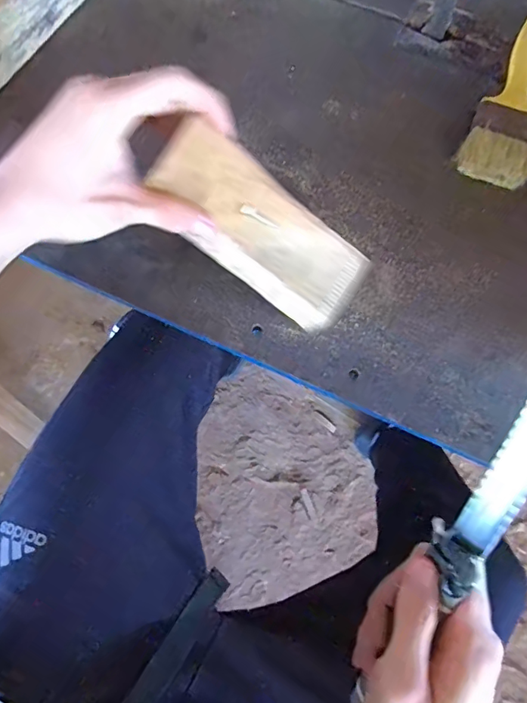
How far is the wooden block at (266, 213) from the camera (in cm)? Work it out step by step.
Endpoints: (152, 120), (360, 286)
Physical size: about 16.1 cm
Size in pixels = sqrt((360 - 152)^2 + (286 - 120)^2) = 266 px
Focal length: about 480 px
Distance from the camera = focal length * physical size / size in pixels = 480 * 16.1 / 266 = 29.1 cm
